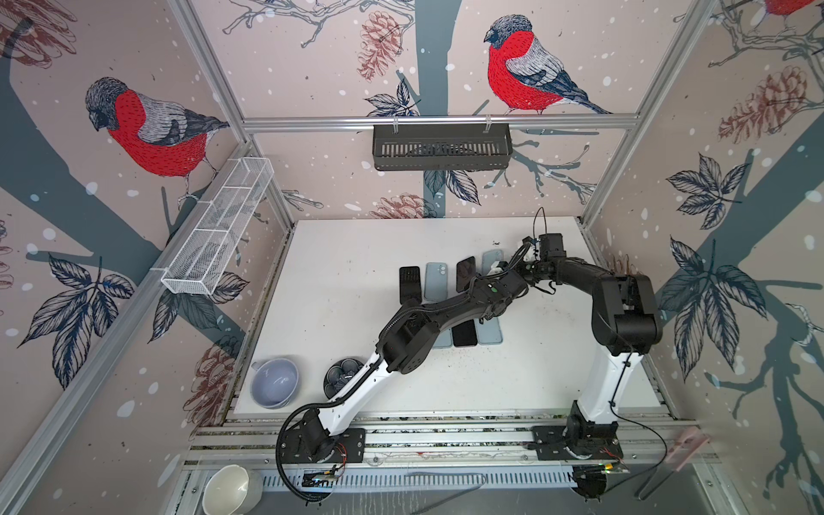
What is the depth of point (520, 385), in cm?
84.2
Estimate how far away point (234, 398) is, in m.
0.84
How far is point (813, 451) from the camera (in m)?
0.54
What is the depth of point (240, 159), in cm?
91.6
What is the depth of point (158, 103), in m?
0.69
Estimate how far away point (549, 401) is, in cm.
81.4
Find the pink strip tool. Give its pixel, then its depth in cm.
(692, 440), 75.1 cm
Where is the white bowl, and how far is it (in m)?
(232, 489), 0.685 m
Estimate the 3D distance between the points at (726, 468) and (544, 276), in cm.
58.3
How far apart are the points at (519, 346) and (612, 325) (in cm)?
40.3
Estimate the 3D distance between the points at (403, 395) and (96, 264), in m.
0.70
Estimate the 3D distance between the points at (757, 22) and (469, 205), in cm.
83.3
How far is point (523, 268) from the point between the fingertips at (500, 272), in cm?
11.0
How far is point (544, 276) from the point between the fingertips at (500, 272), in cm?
20.9
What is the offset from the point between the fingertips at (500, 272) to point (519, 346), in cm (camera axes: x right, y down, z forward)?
2.5, 20.9, -11.5
